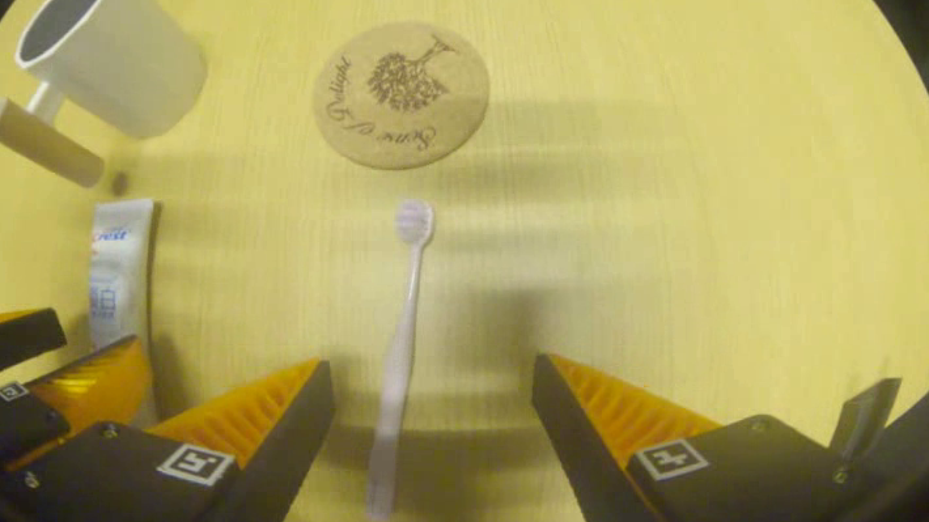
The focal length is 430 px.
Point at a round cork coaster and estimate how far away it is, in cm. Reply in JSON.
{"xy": [402, 80], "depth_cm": 22.3}
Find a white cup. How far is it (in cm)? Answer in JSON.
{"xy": [111, 58], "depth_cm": 15.6}
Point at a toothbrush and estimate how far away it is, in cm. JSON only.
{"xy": [414, 221], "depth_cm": 19.5}
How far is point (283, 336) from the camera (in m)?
0.19
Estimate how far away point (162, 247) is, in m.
0.20
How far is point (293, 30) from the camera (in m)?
0.24
